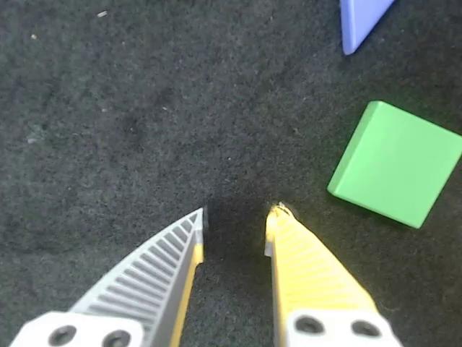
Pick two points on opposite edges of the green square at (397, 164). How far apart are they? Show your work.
Actual size ≈ 3.9 cm
Opposite edges: (376, 212), (418, 117)
Apparent size = √((418 − 376)² + (212 − 117)²) = 104 px
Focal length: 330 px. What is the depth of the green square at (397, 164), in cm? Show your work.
Depth = focal length × actual size ÷ apparent size = 330 × 3.9 ÷ 104 = 12.4 cm
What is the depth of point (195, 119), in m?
0.136
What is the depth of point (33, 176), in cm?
14.5
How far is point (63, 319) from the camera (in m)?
0.074
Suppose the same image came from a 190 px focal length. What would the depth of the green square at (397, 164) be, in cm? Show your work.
Depth = focal length × actual size ÷ apparent size = 190 × 3.9 ÷ 104 = 7.1 cm
